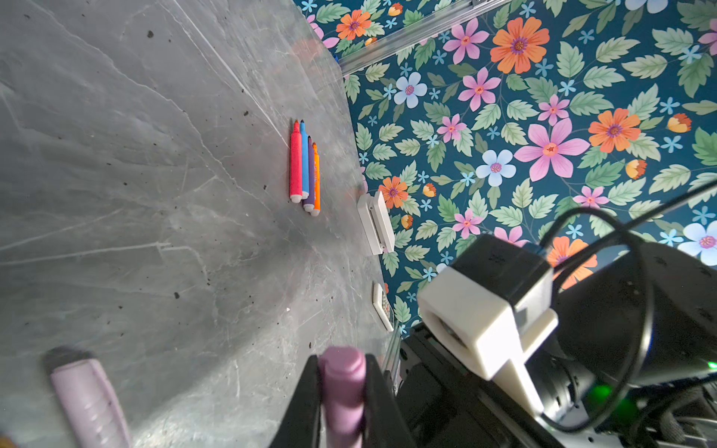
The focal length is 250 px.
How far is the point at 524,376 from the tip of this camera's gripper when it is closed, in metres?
0.083

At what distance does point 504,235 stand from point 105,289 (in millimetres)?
757

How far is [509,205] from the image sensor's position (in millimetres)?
644

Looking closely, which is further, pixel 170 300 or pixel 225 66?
pixel 225 66

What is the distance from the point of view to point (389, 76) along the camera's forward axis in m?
0.712

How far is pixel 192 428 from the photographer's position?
0.541 feet

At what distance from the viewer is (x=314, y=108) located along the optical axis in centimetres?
46.5

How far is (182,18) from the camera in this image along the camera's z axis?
21.9cm

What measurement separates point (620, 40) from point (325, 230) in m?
0.750

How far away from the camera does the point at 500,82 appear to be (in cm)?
62.4

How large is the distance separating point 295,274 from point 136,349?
0.175m

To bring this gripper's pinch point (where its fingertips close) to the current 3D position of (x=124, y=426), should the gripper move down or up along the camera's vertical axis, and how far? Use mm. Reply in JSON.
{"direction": "down", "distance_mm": 45}

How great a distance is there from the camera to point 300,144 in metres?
0.352

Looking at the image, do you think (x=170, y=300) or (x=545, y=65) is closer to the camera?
(x=170, y=300)

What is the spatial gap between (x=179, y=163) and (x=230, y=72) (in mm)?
130

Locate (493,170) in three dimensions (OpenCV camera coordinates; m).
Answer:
(0.389, -0.137, 0.649)

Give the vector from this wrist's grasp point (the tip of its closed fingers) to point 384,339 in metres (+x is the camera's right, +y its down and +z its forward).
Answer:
(0.097, 0.201, 0.504)

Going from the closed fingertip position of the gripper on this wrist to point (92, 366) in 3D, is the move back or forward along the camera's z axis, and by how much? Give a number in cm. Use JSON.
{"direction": "forward", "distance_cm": 2.5}

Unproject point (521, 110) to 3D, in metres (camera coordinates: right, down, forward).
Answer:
(0.439, -0.269, 0.615)

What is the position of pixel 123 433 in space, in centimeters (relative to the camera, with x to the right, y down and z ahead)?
(-11.1, 9.7, 12.5)

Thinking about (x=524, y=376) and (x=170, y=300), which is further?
(x=170, y=300)

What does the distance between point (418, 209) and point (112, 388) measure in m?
0.694

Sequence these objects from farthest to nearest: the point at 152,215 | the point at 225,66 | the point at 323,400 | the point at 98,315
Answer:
1. the point at 225,66
2. the point at 152,215
3. the point at 98,315
4. the point at 323,400

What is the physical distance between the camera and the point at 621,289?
135 millimetres

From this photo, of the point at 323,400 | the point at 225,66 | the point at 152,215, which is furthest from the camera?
the point at 225,66

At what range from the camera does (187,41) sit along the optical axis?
22.0 cm

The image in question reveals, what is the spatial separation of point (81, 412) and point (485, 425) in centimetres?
18.9
